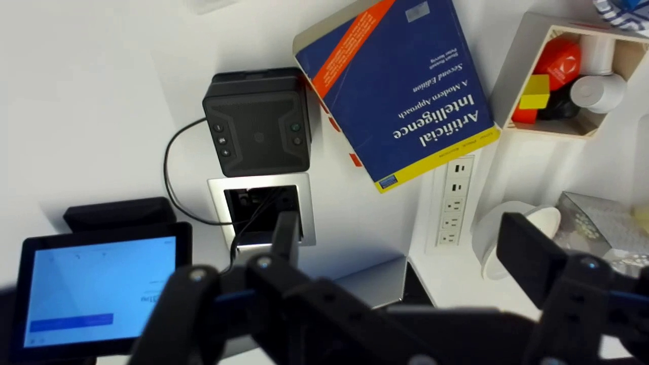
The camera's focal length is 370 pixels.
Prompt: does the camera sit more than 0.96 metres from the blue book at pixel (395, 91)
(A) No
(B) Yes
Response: (A) No

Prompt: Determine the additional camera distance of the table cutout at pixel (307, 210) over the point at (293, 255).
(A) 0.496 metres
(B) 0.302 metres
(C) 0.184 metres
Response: (A) 0.496 metres

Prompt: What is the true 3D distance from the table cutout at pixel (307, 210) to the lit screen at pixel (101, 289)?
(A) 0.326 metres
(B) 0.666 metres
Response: (A) 0.326 metres

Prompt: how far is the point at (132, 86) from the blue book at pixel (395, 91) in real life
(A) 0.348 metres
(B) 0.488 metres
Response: (A) 0.348 metres

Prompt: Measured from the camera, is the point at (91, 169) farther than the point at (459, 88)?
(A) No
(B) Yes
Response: (B) Yes

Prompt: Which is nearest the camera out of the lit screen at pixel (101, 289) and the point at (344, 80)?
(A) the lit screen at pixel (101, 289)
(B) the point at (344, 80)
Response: (B) the point at (344, 80)

